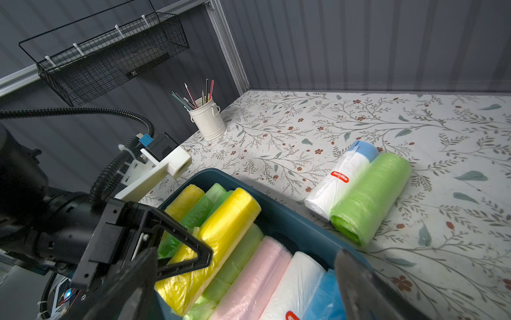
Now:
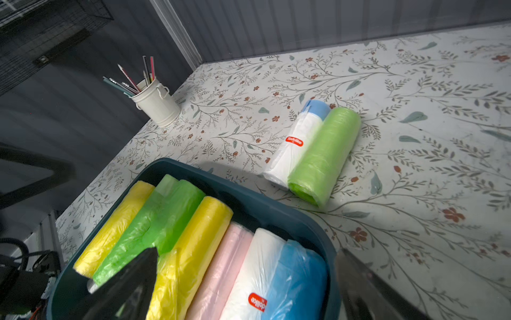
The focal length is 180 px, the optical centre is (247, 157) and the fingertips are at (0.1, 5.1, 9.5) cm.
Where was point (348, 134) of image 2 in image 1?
[397, 180]
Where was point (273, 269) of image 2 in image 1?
[311, 294]
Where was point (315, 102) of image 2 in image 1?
[363, 143]
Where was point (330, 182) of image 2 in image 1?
[375, 223]
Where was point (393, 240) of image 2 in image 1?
[442, 298]
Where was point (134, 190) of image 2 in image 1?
[187, 192]
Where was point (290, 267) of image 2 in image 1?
[332, 294]
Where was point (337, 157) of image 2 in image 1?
[385, 200]
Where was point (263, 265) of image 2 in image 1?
[302, 287]
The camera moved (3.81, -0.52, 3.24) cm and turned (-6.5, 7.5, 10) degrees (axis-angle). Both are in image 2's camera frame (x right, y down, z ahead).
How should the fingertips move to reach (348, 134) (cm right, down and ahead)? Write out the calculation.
In image 1: (397, 180)
Lens distortion: small
Without the rotation = (397, 180) rotated by (6.5, -7.5, -10) degrees = (361, 136)
Disparity in x = 361 − 348 = 13 px
Pixels from centre = 361 − 247 = 114 px
Depth = (focal length × move right − pixels from centre × move ahead) / disparity = (180 × 3.81 − 114 × 3.24) / 13 = (685.8 − 369.36) / 13 = 316.44 / 13 = 24.3 cm
Right of the camera ≈ 13.7 cm
Down from the camera ≈ -2.8 cm
From the fingertips = (right, down, depth) − fingertips = (13.7, -2.8, 24.3) − (0.1, 5.1, 9.5) = (13.6, -7.9, 14.8) cm
If I closed now, would that point be between the fingertips? no
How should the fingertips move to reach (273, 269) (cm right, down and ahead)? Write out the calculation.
In image 1: (311, 294)
Lens distortion: small
Without the rotation = (311, 294) rotated by (6.5, -7.5, -10) degrees = (301, 250)
Disparity in x = 301 − 273 = 28 px
Pixels from centre = 301 − 247 = 54 px
Depth = (focal length × move right − pixels from centre × move ahead) / disparity = (180 × 3.81 − 54 × 3.24) / 28 = (685.8 − 174.96) / 28 = 510.84 / 28 = 18.2 cm
Right of the camera ≈ 2.6 cm
Down from the camera ≈ 10.6 cm
From the fingertips = (right, down, depth) − fingertips = (2.6, 10.6, 18.2) − (0.1, 5.1, 9.5) = (2.5, 5.5, 8.7) cm
If I closed now, would that point be between the fingertips? no
